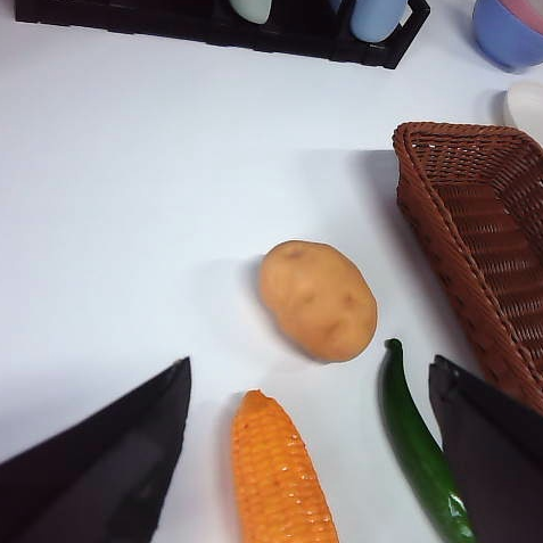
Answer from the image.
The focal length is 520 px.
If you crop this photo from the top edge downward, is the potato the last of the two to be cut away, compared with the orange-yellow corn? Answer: no
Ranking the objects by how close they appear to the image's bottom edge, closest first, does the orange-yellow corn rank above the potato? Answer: yes
